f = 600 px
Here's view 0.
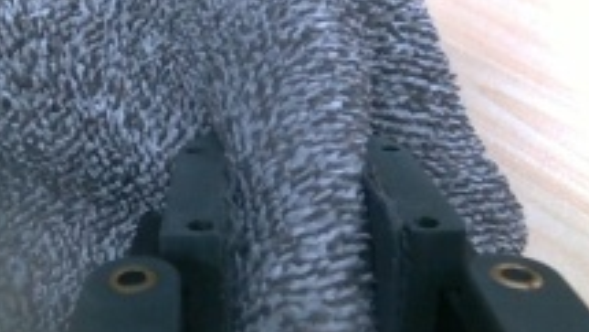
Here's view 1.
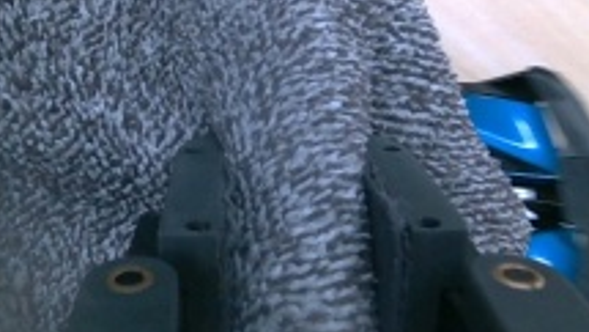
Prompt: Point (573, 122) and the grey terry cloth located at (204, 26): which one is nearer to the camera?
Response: the grey terry cloth located at (204, 26)

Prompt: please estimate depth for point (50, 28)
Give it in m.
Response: 0.091 metres

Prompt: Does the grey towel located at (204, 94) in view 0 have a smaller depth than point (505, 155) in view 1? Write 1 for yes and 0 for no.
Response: 1

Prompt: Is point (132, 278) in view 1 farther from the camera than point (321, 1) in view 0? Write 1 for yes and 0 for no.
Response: 0

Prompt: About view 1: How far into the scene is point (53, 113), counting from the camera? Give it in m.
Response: 0.089 metres

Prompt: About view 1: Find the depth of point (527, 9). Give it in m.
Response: 0.221 metres

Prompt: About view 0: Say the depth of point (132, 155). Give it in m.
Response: 0.089 metres

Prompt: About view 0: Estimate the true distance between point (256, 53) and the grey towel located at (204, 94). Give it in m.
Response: 0.010 metres

